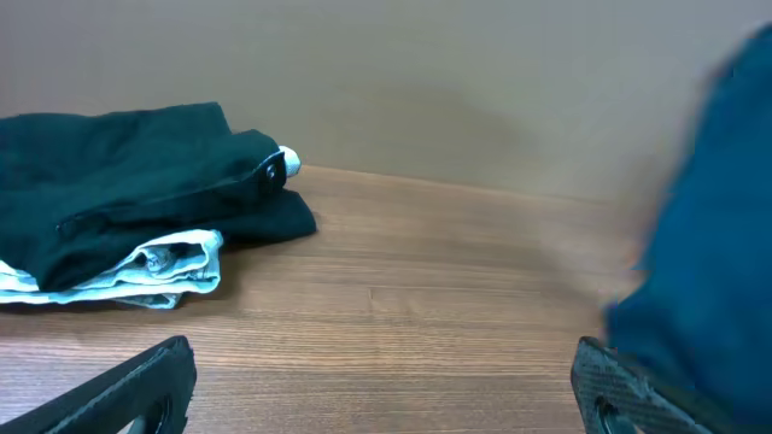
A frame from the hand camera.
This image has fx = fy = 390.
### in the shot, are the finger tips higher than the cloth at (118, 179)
No.

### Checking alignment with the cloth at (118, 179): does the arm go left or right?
Should be left.

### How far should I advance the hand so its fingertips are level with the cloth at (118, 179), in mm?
234 millimeters more.

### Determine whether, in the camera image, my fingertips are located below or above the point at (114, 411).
The fingertips appear above the point at (114, 411) in the camera image.

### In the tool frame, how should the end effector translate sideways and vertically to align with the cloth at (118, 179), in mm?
You'd move 224 millimeters left and 41 millimeters down.

